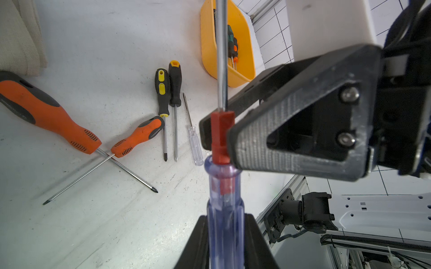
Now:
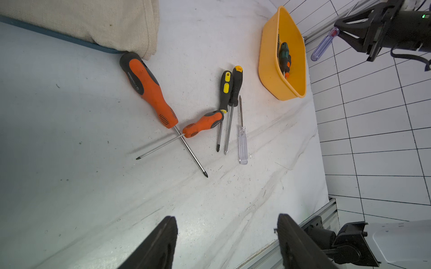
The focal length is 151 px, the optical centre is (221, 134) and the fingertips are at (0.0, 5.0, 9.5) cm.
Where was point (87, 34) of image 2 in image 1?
out of view
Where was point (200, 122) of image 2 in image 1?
[132, 136]
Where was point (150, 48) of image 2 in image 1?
[32, 61]
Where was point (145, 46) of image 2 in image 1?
[21, 59]
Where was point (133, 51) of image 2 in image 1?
[3, 70]
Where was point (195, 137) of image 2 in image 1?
[132, 153]
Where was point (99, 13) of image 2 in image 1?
out of view
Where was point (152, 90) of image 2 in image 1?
[50, 115]
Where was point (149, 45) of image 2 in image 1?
[27, 57]
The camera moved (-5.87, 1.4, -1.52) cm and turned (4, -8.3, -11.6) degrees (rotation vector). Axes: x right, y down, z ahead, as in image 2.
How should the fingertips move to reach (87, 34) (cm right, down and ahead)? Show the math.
Match in image 1: out of view, so can't triangulate
Estimated depth: about 16.7 cm
Right of the camera: about -14.9 cm
Down from the camera: about -10.4 cm
Offset = (right, down, depth) - fingertips = (-14.9, -10.4, 16.7) - (0.0, 5.0, 9.5) = (-14.9, -15.4, 7.2) cm
Would the fingertips close on that exact spot? no
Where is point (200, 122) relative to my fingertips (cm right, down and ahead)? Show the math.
Match in image 1: (132, 136)
Lens distortion: small
With the camera's turn undone = (132, 136) rotated by (-4, 8.3, 11.6) degrees = (160, 131)
Parallax in x = 160 - 200 = -40 px
Pixels from centre = 160 - 221 = -61 px
Depth = (focal length * move right - pixels from centre * move ahead) / parallax = (151 * (-5.87) - (-61) * (-1.52)) / (-40) = (-886.37 - 92.72) / (-40) = -979.09 / (-40) = 24.5 cm
Right of the camera = (x - centre x) * depth / focal length = (200 - 221) * 24.5 / 151 = -3.4 cm
Down from the camera = (y - centre y) * depth / focal length = (122 - 134) * 24.5 / 151 = -1.9 cm
Offset = (right, down, depth) - fingertips = (-3.4, -1.9, 24.5) - (0.0, 5.0, 9.5) = (-3.4, -6.9, 15.0) cm
Would the fingertips close on that exact spot? no
